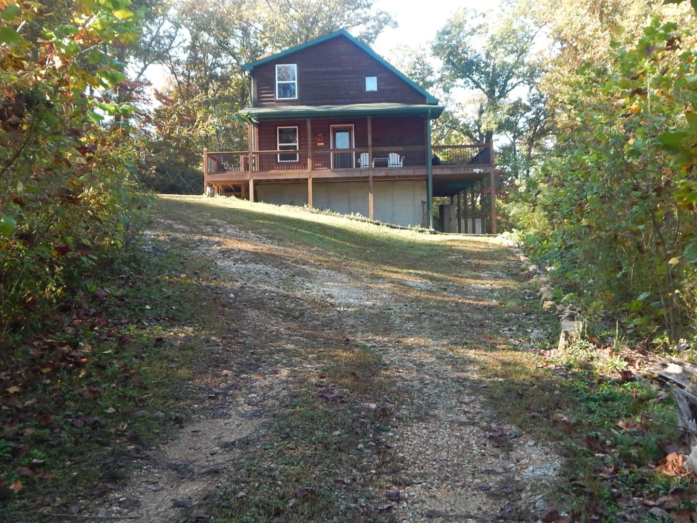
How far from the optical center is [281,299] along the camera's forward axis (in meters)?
9.20

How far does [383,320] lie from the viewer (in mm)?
8585

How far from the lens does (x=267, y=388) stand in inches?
230

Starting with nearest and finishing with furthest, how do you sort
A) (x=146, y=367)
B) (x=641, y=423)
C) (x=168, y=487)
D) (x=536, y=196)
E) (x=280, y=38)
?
(x=168, y=487) < (x=641, y=423) < (x=146, y=367) < (x=536, y=196) < (x=280, y=38)

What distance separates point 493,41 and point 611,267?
33.9m

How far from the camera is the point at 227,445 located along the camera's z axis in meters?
4.68

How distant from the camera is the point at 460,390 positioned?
605 cm

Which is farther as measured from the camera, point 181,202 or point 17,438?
point 181,202

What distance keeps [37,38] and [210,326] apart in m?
3.48

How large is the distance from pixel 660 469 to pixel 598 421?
82 centimetres

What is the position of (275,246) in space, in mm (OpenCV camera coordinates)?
(-1449, -305, 13077)

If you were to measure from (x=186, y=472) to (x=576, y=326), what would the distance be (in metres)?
4.45

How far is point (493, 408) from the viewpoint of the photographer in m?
5.59

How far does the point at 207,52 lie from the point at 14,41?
119ft

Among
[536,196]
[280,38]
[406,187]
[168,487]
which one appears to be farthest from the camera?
[280,38]

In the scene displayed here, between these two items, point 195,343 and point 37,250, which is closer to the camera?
point 37,250

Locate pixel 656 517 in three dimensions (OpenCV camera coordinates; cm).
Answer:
(172, 142, 386)

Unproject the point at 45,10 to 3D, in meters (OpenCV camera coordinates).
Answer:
(-2.42, -2.00, 5.08)

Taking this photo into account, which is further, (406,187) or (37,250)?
(406,187)

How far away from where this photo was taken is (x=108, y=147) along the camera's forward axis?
661cm

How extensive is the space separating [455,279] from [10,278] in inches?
328

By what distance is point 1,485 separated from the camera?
3.82 metres

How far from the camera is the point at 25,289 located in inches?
214
